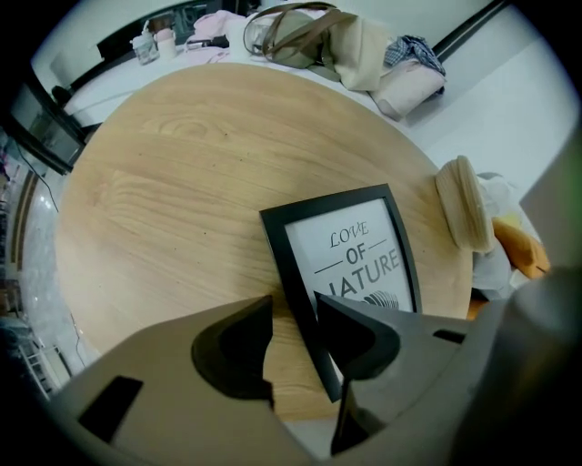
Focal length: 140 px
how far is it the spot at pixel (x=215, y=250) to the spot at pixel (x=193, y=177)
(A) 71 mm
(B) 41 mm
(A)
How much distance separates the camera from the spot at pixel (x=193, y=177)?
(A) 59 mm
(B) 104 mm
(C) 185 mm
(B)
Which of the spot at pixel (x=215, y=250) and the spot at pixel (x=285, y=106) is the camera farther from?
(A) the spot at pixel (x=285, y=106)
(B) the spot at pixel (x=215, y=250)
(A)
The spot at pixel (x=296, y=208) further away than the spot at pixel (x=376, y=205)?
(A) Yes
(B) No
(B)
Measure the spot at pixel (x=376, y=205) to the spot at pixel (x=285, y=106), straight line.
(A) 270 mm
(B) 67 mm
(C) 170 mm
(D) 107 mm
(C)
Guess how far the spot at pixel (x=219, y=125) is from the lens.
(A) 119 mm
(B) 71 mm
(A)
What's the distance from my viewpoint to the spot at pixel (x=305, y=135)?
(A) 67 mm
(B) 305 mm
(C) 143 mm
(C)
